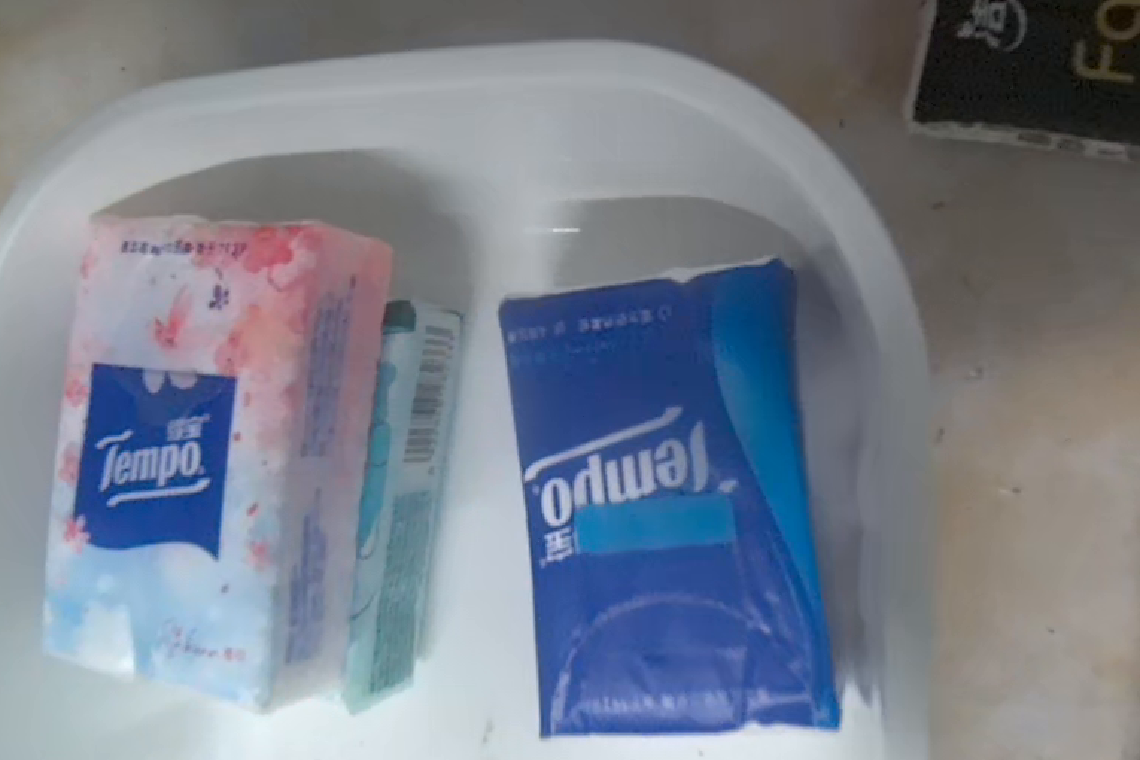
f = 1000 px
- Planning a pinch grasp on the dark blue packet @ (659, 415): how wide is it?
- 4.6 cm
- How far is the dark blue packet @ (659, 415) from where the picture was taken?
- 16.8 cm
